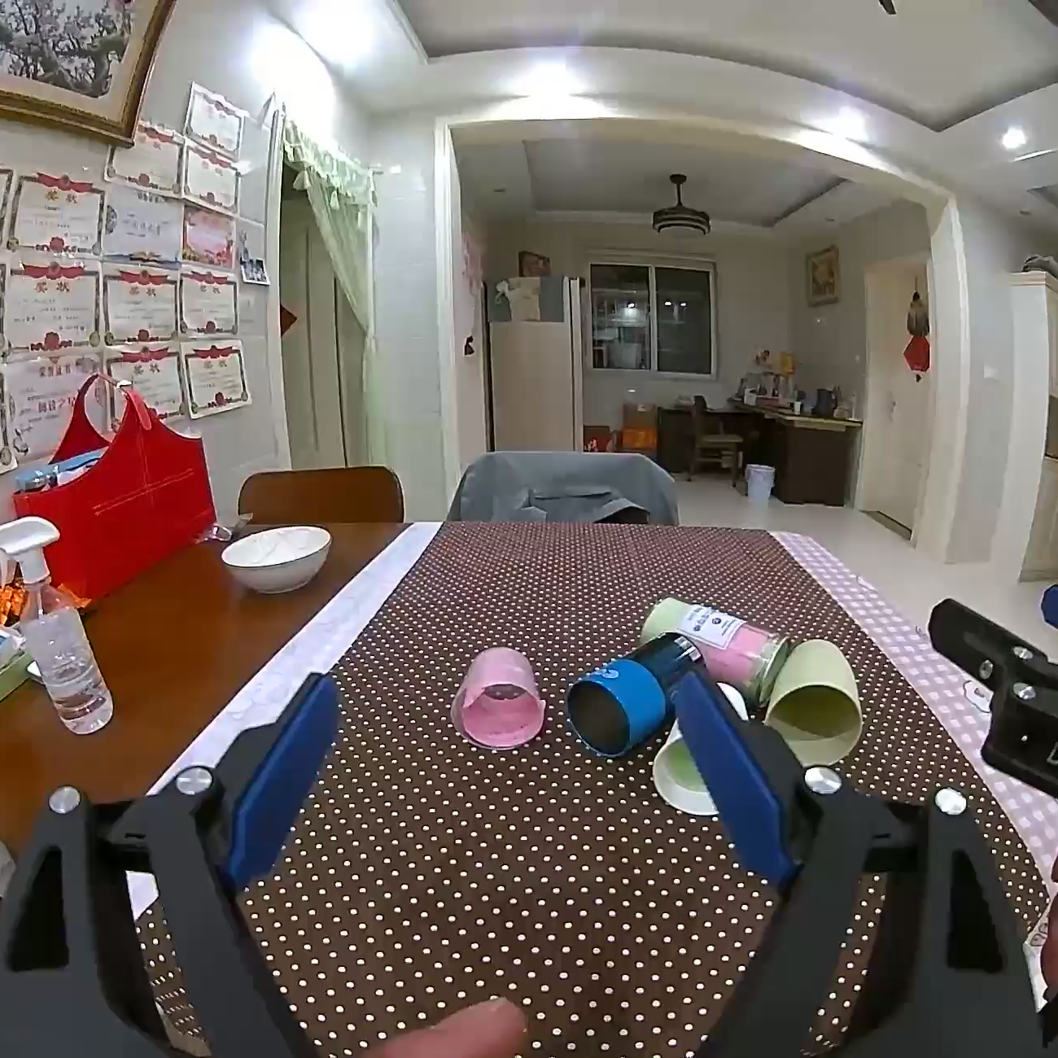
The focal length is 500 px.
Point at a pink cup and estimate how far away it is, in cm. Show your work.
Pixel: (499, 709)
Edge pixels: (462, 682), (544, 719)
Span in pixels = √((544 − 462)² + (719 − 682)²) = 90 px
True span ≈ 6.9 cm
Distance from the camera = focal length × true span ÷ span in pixels = 500 × 6.9 ÷ 90 = 38.3 cm
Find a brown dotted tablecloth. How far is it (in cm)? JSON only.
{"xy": [501, 880], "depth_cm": 25.7}
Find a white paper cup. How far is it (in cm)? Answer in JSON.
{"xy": [680, 774], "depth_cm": 32.5}
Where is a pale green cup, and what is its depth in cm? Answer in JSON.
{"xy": [815, 705], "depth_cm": 36.5}
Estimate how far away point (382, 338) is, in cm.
233.5
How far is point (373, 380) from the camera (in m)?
2.327
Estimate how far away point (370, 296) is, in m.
2.217
